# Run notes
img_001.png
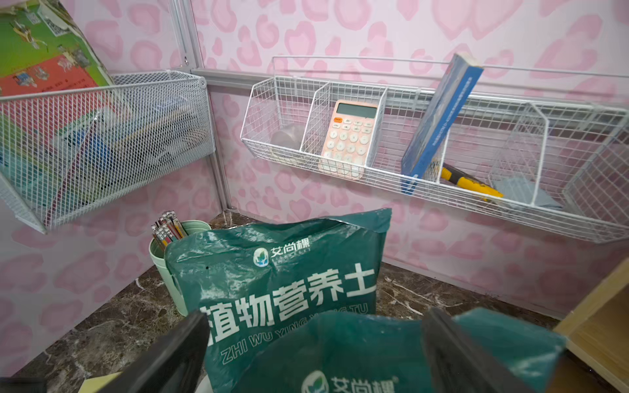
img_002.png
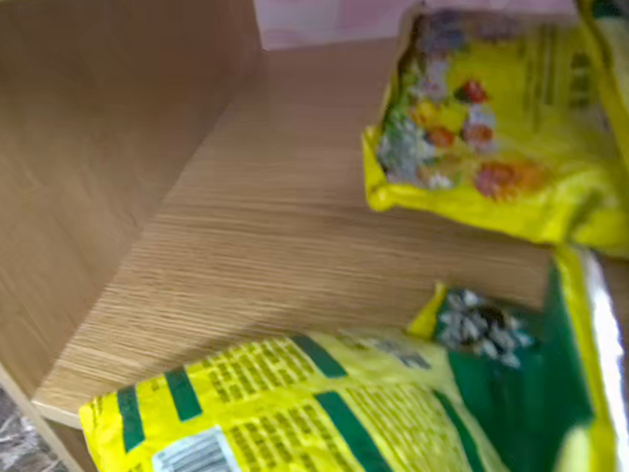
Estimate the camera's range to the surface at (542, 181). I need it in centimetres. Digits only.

18.1

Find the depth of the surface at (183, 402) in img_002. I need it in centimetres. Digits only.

12.0

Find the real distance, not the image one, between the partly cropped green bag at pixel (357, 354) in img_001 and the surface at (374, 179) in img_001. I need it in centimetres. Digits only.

28.0

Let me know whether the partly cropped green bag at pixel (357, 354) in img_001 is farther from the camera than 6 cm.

Yes

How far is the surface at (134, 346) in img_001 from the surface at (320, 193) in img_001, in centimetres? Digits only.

49.2

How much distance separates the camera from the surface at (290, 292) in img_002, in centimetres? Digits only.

23.3

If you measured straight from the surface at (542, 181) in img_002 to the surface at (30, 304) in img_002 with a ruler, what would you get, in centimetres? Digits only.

17.5

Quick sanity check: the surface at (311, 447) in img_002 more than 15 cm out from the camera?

No

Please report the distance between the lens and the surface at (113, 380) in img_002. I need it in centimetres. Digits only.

21.1

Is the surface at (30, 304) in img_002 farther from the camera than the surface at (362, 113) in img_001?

No

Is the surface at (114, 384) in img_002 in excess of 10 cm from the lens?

Yes

